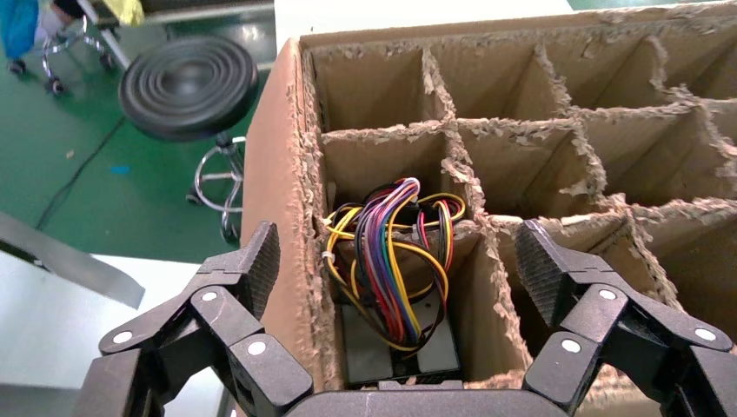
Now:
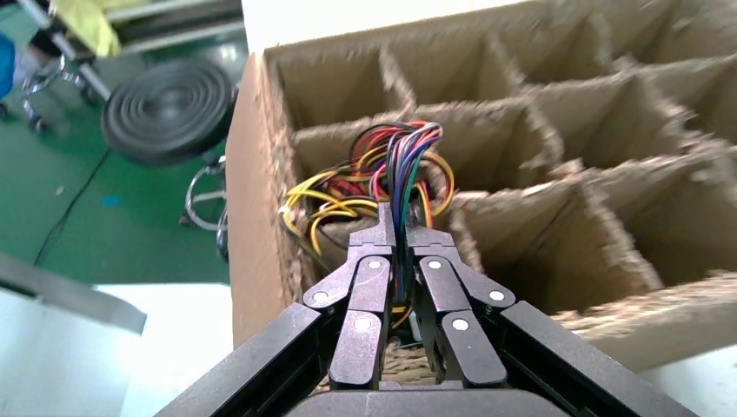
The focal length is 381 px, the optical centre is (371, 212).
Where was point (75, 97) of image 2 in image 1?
[94, 62]
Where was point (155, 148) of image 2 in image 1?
[170, 123]
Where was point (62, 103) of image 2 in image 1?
[80, 67]
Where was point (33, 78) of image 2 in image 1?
[54, 39]
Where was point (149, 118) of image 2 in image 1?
[167, 92]
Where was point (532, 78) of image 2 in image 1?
[574, 97]
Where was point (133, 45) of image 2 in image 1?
[157, 16]
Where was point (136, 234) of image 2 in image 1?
[142, 206]
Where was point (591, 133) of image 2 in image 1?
[632, 162]
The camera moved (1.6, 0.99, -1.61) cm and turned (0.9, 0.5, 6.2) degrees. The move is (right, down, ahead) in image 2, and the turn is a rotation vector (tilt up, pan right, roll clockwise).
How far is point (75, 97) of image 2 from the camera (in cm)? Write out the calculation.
Match in image 1: (94, 62)
Lens distortion: small
Corrected for the turn = (94, 62) rotated by (-0.9, -0.5, -6.2) degrees = (76, 99)
Parallax in y = 99 - 97 = 2 px, too small to triangulate
Depth ≈ 175.4 cm
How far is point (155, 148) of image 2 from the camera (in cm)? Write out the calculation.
Match in image 1: (170, 123)
Lens distortion: small
Corrected for the turn = (170, 123) rotated by (-0.9, -0.5, -6.2) degrees = (158, 151)
Parallax in x = 158 - 155 = 3 px, too small to triangulate
Depth ≈ 86.1 cm
